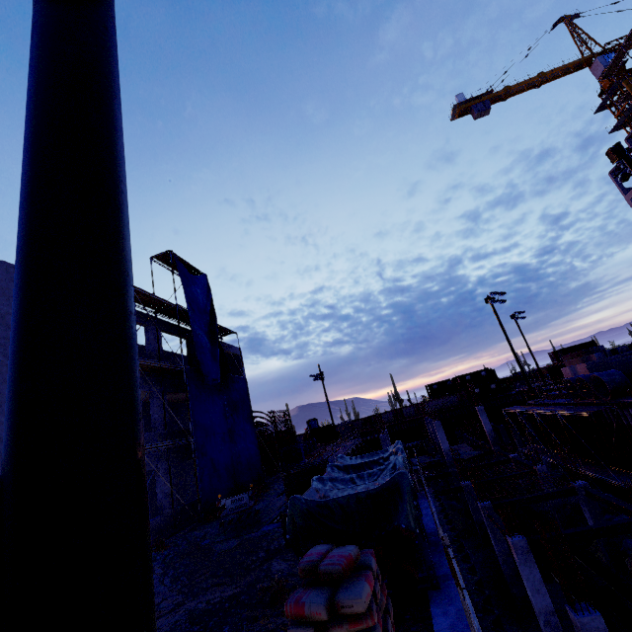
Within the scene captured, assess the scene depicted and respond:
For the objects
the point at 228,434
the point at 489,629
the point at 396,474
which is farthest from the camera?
the point at 228,434

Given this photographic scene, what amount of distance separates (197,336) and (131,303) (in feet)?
66.2

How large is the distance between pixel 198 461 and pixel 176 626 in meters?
11.3

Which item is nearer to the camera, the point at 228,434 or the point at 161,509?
the point at 161,509

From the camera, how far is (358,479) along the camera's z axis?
757cm

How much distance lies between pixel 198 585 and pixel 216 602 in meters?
1.88

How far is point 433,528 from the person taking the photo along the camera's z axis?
779 centimetres

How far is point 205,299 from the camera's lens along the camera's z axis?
2281 cm

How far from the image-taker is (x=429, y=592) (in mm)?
5289

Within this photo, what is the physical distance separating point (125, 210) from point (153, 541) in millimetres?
18193

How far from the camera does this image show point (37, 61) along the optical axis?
1.30 meters

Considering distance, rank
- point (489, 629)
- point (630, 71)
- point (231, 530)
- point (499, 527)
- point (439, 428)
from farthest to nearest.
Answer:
point (630, 71)
point (439, 428)
point (499, 527)
point (231, 530)
point (489, 629)

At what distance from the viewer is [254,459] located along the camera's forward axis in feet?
74.9

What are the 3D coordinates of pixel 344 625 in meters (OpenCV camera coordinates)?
(0.32, 3.54, 3.62)

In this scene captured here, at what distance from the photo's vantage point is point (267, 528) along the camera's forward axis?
11.7 meters

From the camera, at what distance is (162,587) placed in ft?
28.6

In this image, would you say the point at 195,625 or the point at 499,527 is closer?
the point at 195,625

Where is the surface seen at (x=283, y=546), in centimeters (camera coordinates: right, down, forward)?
(-95, 680, 931)

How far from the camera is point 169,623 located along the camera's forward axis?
6453 mm

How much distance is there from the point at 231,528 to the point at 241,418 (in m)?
10.4

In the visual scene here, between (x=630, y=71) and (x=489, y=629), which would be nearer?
(x=489, y=629)

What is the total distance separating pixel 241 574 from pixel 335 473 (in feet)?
11.3

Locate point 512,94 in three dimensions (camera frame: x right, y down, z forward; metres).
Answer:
(33.88, -38.32, 54.62)
